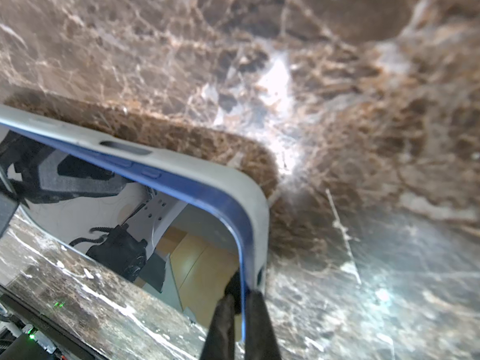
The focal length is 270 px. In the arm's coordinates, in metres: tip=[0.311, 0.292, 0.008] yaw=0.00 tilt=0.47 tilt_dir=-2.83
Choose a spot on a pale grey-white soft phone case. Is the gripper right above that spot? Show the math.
Pale grey-white soft phone case: pixel (197, 172)
Going straight down, the gripper lands at: (254, 267)
Gap right in the picture ≈ -0.019 m
Gap up in the picture ≈ 0.042 m
Picture right, in the arm's axes = (cos(yaw), sin(yaw)) = (cos(0.00), sin(0.00)) = (1.000, 0.000)
Picture up, in the arm's axes = (-sin(yaw), cos(yaw)) = (0.000, 1.000)
Move = gap right × picture right + gap up × picture up = -0.019 × (1.000, 0.000) + 0.042 × (0.000, 1.000) = (-0.019, 0.042) m
Goal = tip + move = (0.311, 0.292) + (-0.019, 0.042) = (0.292, 0.334) m
Length of the move = √((-0.019)² + 0.042²) = 0.046 m
Lined up (within 0.02 m)? 0.046 ≥ 0.02, so no
